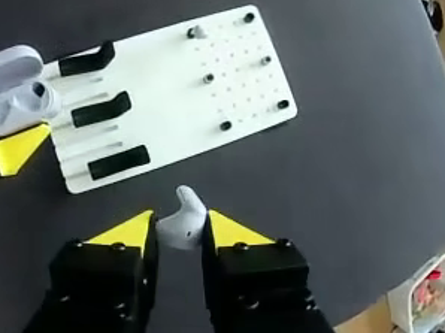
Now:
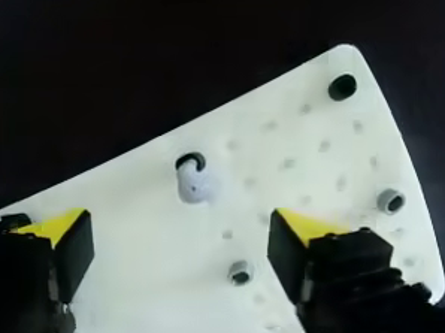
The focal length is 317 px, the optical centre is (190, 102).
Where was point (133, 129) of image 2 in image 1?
[165, 20]
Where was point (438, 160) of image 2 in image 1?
[288, 55]
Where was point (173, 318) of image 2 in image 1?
[176, 105]
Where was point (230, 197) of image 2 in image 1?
[205, 49]
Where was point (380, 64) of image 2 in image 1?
[265, 15]
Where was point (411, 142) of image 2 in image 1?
[276, 45]
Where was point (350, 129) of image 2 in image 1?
[252, 33]
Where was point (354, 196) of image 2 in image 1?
[253, 57]
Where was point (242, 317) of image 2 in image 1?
[208, 104]
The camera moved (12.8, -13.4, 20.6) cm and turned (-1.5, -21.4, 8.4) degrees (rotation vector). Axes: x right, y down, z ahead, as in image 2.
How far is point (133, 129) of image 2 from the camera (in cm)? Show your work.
Same point in image 1: (165, 20)
Lens distortion: small
With the camera's turn undone = (165, 20) rotated by (1.5, 21.4, -8.4) degrees = (273, 4)
Parallax in x = 273 - 133 = 140 px
Pixels from centre = 273 - 190 = 83 px
Depth = (focal length * move right - pixels from centre * move ahead) / parallax = (317 * 12.8 - 83 * 20.6) / 140 = (4057.6 - 1709.8) / 140 = 2347.8 / 140 = 16.8 cm
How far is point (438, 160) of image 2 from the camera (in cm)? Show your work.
Same point in image 1: (288, 55)
Lens distortion: too large to triangulate
Depth by eye ~ 12.8 cm
